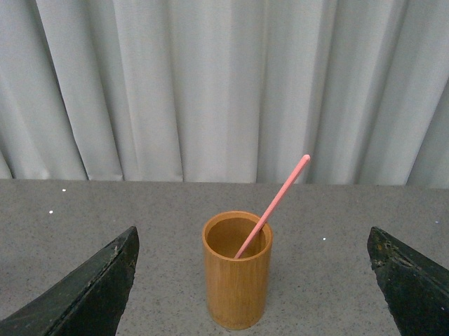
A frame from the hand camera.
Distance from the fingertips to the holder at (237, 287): 23.3 cm.
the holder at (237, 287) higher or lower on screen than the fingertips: Lower.
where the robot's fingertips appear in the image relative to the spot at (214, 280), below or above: Above.
